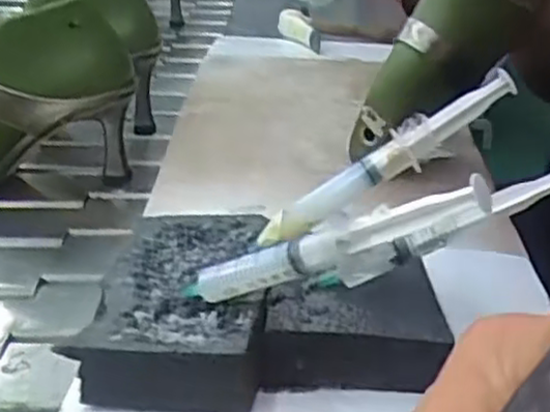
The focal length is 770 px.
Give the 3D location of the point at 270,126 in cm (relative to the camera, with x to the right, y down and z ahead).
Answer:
(-0.2, -6.7, 65.1)

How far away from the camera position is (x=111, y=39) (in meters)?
0.640

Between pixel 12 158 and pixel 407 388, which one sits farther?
pixel 12 158

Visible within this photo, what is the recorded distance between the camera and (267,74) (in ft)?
2.571

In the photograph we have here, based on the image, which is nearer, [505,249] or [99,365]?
[99,365]

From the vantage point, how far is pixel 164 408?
35.1 centimetres

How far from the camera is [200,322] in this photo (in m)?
0.361

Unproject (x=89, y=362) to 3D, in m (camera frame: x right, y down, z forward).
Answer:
(-0.078, 0.067, 0.341)

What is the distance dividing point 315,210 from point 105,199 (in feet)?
1.016

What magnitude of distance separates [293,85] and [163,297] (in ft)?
1.309

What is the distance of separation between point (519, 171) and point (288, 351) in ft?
2.140

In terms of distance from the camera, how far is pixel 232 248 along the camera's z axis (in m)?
0.418

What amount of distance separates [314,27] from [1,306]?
1.662 feet

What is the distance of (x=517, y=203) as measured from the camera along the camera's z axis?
36.8cm

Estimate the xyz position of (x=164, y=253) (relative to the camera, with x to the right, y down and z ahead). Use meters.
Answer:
(-0.057, 0.025, 0.414)

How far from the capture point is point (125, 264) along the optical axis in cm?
39.9

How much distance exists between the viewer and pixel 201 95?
758 millimetres

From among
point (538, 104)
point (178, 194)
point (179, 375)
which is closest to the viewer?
point (179, 375)

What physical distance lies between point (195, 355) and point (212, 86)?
0.471m

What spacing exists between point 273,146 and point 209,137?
0.059 m

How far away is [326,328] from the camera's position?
350mm

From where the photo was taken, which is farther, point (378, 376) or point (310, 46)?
point (310, 46)

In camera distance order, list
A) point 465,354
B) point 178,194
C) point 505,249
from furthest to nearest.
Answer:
point 178,194, point 505,249, point 465,354
